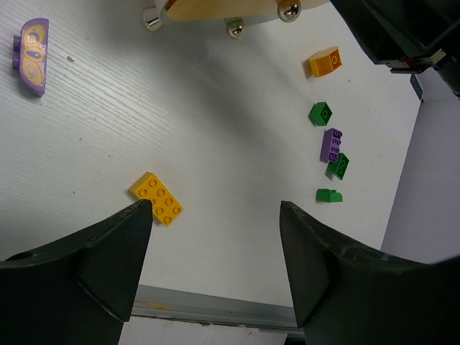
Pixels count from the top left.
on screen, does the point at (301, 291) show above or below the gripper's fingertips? Below.
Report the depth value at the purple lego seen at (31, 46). 24 centimeters.
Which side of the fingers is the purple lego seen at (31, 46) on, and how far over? Left by 16 centimeters.
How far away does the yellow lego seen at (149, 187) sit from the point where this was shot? 33 centimeters.
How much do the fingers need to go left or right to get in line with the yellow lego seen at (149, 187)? Left by 8 centimeters.
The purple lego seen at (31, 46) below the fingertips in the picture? No.
